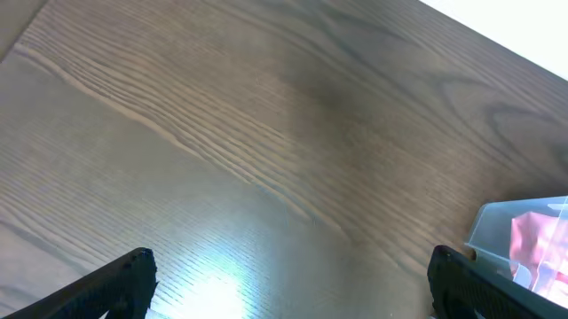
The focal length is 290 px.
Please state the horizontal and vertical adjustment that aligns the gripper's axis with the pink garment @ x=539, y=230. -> Right: 28.5 cm and down: 14.0 cm
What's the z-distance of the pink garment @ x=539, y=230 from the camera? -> About 31.9 cm
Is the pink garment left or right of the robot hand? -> Right
